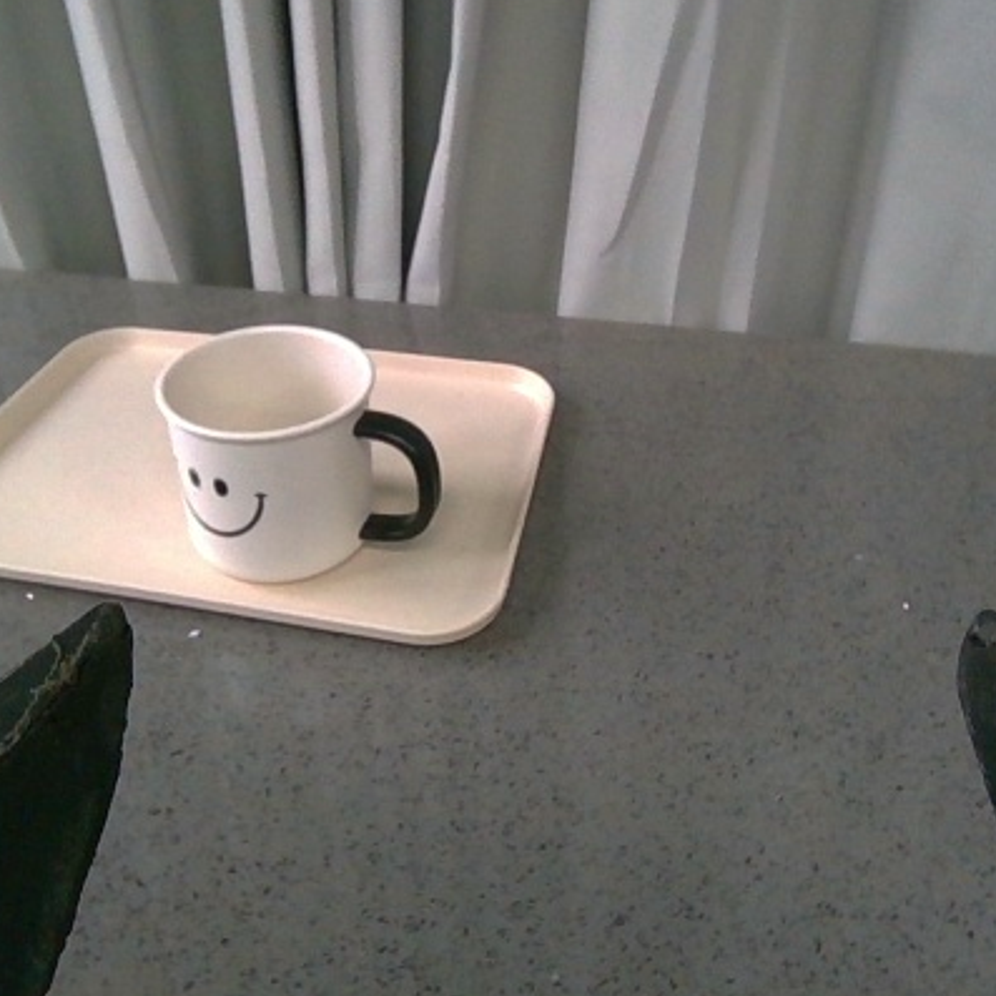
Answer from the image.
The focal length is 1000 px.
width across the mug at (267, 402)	9.8 cm
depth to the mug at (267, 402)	48.2 cm
